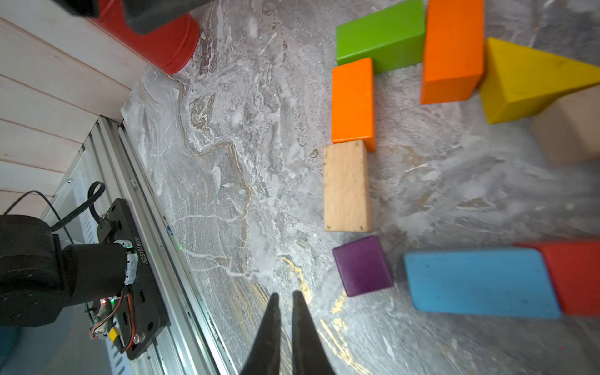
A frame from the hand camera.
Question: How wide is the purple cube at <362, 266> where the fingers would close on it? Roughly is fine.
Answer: roughly 30 mm

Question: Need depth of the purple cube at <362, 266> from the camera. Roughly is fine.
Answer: roughly 129 mm

